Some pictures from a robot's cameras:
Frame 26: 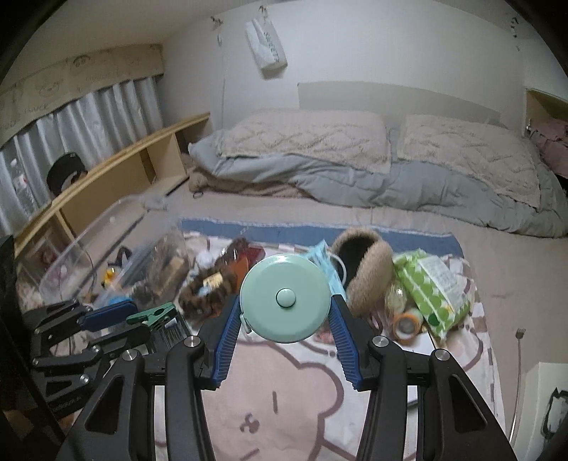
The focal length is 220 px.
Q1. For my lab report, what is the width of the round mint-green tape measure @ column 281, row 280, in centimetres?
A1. 4.9 cm

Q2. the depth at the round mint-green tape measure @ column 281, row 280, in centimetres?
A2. It's 11.6 cm away.

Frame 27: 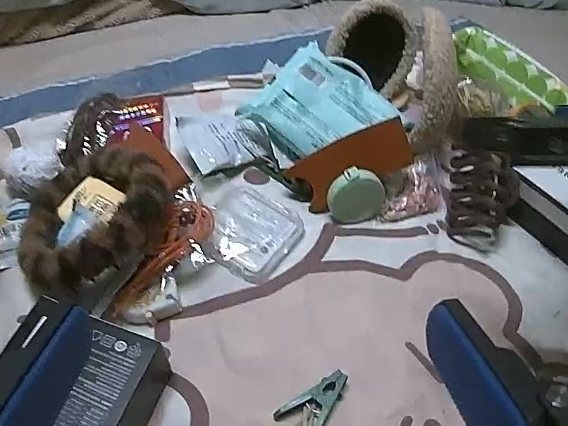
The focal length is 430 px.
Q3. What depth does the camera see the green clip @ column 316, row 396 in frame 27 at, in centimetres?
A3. Around 25.2 cm.

